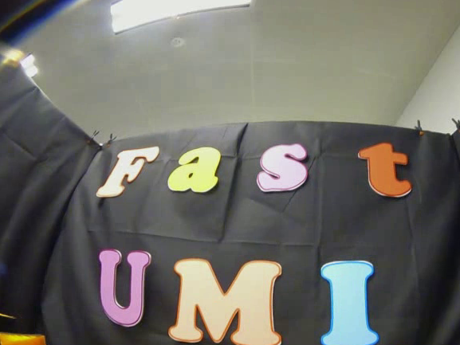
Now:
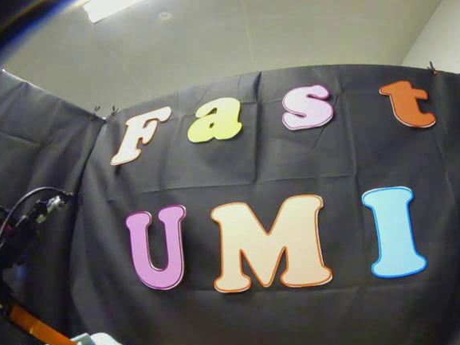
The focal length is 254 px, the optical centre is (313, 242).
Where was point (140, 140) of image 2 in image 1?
[126, 177]
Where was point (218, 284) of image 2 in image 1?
[172, 332]
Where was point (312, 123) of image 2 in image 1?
[285, 186]
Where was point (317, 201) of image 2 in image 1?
[276, 268]
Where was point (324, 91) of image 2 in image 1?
[302, 151]
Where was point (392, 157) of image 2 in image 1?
[359, 227]
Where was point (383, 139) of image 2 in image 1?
[353, 208]
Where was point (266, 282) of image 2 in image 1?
[217, 338]
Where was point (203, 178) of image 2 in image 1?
[174, 228]
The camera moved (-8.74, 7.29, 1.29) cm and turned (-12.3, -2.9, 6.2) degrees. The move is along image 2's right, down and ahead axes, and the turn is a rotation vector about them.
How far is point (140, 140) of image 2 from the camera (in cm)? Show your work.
In image 1: (126, 177)
Lens distortion: too large to triangulate
Estimated depth ≈ 82.5 cm
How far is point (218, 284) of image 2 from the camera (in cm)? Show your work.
In image 1: (172, 332)
Lens distortion: too large to triangulate
Estimated depth ≈ 73.1 cm
